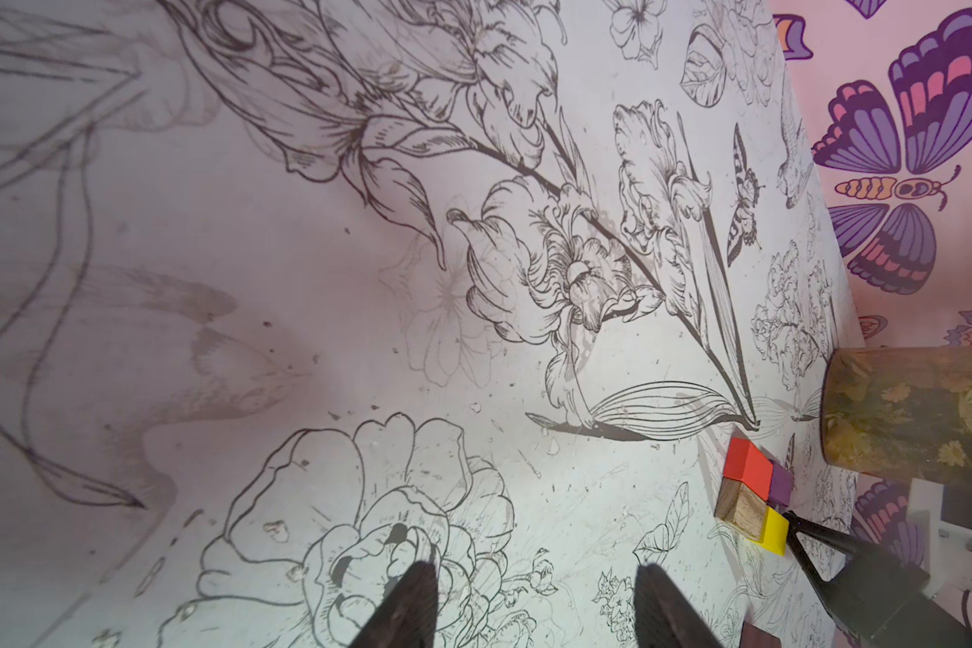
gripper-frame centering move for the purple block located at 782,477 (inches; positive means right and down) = 8.6, 6.6
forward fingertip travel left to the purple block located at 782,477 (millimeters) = 218
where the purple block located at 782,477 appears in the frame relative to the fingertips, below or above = above
